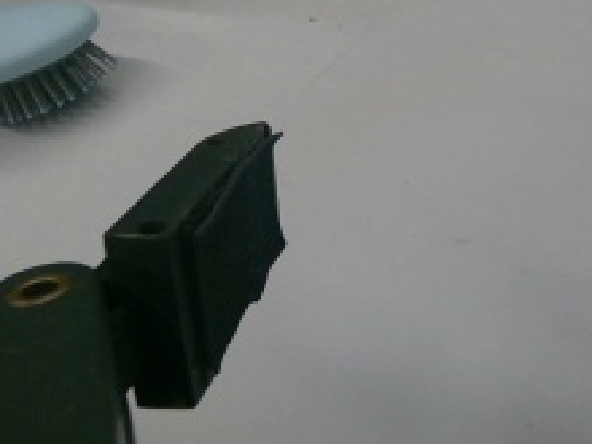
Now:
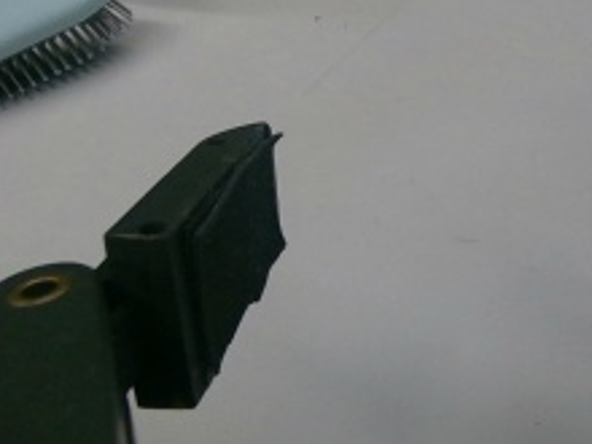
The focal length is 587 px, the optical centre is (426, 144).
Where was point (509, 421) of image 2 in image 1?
[501, 422]
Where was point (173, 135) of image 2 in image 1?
[167, 137]
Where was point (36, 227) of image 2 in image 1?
[29, 229]
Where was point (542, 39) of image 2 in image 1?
[536, 39]
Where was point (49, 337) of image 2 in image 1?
on the gripper
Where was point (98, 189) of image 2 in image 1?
[91, 191]
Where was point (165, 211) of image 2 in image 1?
on the gripper
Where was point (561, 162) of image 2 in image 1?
[554, 163]
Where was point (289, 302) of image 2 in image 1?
[282, 304]
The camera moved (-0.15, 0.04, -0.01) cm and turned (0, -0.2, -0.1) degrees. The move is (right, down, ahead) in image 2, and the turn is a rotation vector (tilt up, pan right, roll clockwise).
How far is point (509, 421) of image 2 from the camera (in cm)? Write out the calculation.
Match in image 1: (501, 422)
Lens distortion: small
Without the rotation = (501, 422) rotated by (0, 0.2, 0.1) degrees = (503, 422)
Shift in x = 503 − 509 = -6 px, too small to triangulate
Depth by eye ≈ 14.1 cm
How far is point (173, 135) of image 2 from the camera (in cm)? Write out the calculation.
Match in image 1: (167, 137)
Lens distortion: small
Without the rotation = (167, 137) rotated by (0, 0.2, 0.1) degrees = (169, 137)
Shift in x = 169 − 173 = -4 px, too small to triangulate
Depth by eye ≈ 25.8 cm
